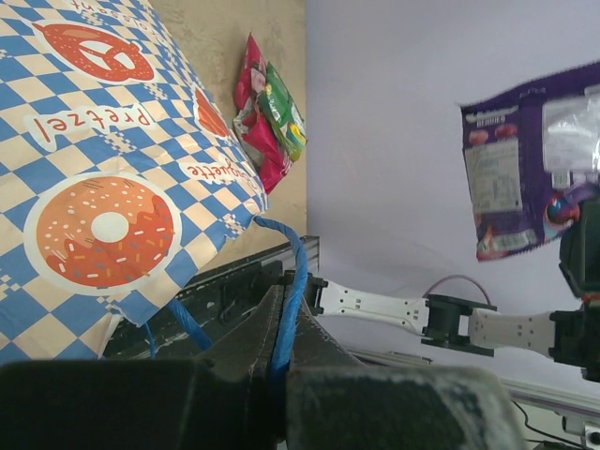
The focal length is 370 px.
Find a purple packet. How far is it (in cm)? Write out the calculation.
Position in the image: (532, 136)
Edge pixels: (527, 82), (548, 241)
Size in the image = √((548 − 527)² + (241 − 82)²) = 160 px
True size ≈ 14.1 cm
Distance from the camera = focal length × true size ÷ size in the image = 370 × 14.1 ÷ 160 = 32.6 cm
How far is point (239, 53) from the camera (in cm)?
64.5
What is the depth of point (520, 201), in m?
0.33
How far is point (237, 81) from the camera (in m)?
0.64
